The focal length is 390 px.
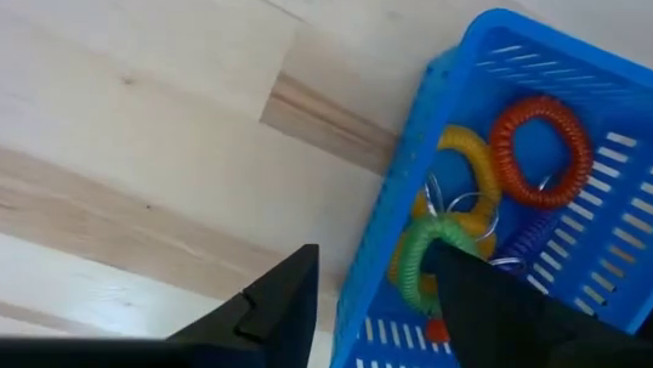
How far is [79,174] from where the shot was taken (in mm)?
167

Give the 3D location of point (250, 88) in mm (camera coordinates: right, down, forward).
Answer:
(-30, -38, 160)

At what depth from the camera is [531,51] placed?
0.381ft

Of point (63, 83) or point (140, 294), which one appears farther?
point (140, 294)

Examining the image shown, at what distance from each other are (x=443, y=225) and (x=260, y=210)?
0.266 ft

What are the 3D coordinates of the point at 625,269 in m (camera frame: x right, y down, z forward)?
(0.123, 0.035, 0.155)

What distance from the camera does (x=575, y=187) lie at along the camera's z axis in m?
0.173

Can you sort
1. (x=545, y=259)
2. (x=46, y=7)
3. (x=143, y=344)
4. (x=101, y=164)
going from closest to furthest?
1. (x=143, y=344)
2. (x=46, y=7)
3. (x=101, y=164)
4. (x=545, y=259)

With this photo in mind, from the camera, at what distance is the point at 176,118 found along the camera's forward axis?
0.532ft

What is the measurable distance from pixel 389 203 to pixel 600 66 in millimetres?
76

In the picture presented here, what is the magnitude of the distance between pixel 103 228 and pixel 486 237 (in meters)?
0.171

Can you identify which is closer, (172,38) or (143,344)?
(143,344)

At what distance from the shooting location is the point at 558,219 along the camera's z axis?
7.27 inches

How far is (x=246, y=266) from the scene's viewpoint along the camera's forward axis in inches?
7.49

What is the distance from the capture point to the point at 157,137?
0.164 meters

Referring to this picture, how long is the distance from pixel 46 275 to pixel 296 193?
121 mm

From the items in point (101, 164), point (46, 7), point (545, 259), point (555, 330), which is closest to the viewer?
point (555, 330)

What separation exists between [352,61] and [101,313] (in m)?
0.168

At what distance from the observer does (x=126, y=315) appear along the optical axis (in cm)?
19.4

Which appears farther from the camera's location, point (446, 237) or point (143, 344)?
point (446, 237)

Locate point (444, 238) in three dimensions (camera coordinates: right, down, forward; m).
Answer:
(0.050, 0.023, 0.164)

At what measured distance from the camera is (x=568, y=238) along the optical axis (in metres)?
0.181

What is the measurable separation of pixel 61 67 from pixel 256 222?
0.096 metres
